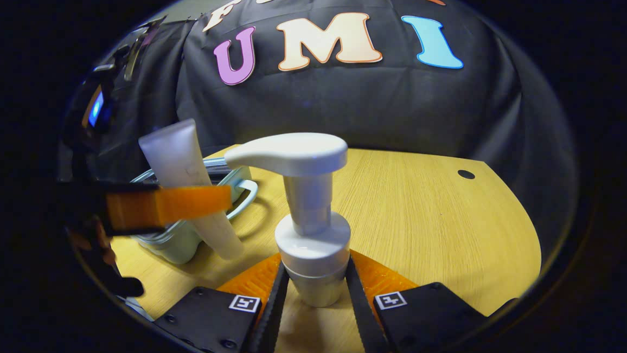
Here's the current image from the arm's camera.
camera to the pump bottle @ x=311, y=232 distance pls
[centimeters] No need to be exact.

9 centimeters

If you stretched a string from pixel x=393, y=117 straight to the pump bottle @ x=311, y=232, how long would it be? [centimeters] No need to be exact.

56 centimeters

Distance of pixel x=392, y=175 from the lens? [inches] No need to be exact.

16 inches

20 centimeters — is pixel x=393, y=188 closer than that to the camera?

no

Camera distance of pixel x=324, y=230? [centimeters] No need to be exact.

9 centimeters

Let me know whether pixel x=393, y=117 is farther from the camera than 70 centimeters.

no

